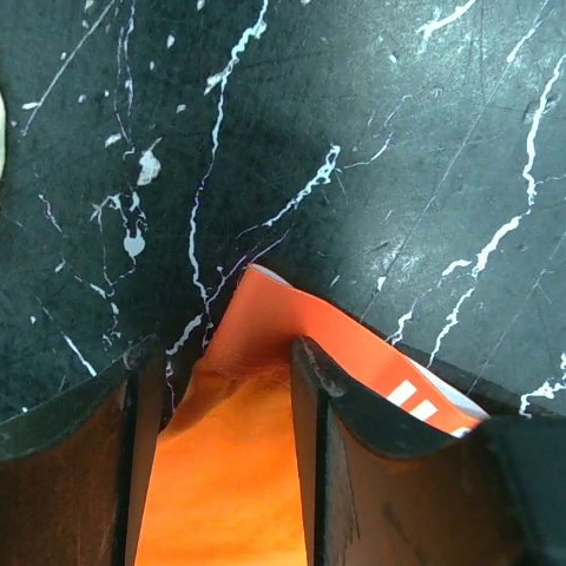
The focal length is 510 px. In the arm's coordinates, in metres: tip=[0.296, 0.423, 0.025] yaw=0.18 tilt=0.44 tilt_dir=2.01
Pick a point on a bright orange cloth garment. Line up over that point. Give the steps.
Bright orange cloth garment: at (221, 513)
Where the gripper would land: (225, 347)
Gap right in the picture ≈ -0.003 m
Gap up in the picture ≈ -0.069 m
Picture right, in the arm's axes = (cos(yaw), sin(yaw)) = (cos(0.18), sin(0.18)) = (0.984, 0.179)
Picture up, in the arm's axes = (-sin(yaw), cos(yaw)) = (-0.179, 0.984)
Move = gap right × picture right + gap up × picture up = -0.003 × (0.984, 0.179) + (-0.069) × (-0.179, 0.984) = (0.009, -0.068) m
Target = tip + move = (0.296, 0.423) + (0.009, -0.068) = (0.305, 0.355) m
Length of the move = √(0.009² + (-0.068)²) = 0.069 m
Lined up already (within 0.02 m)? 0.069 ≥ 0.02, so no
